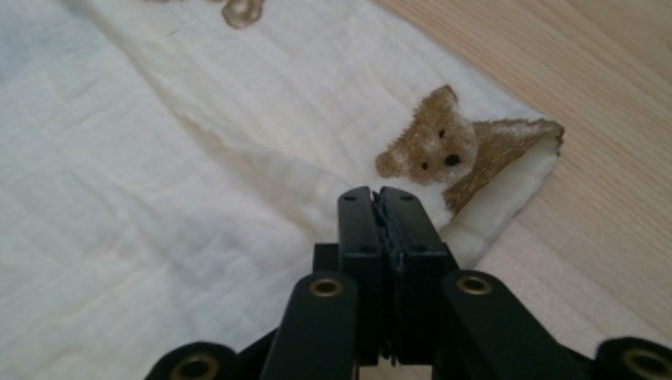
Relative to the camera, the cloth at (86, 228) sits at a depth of 0.136m.
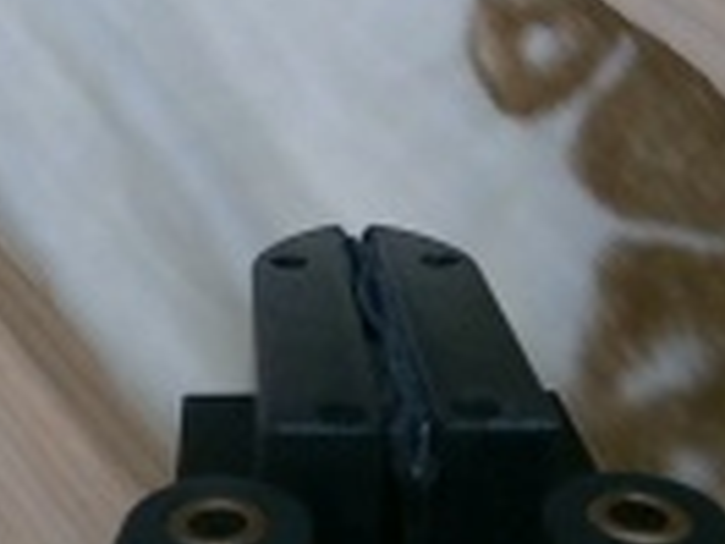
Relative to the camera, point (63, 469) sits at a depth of 0.134m.
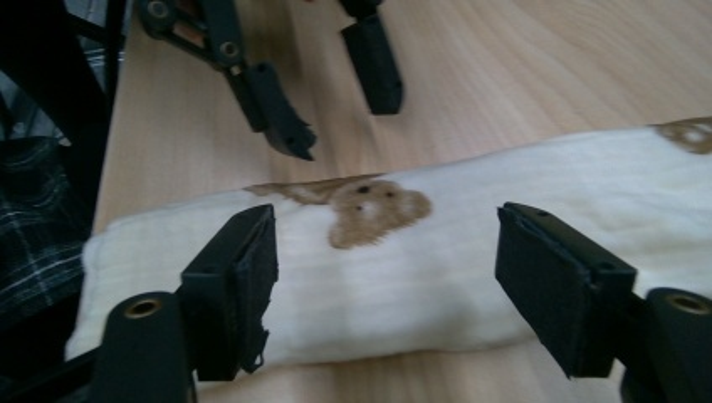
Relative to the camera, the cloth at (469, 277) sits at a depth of 0.136m.
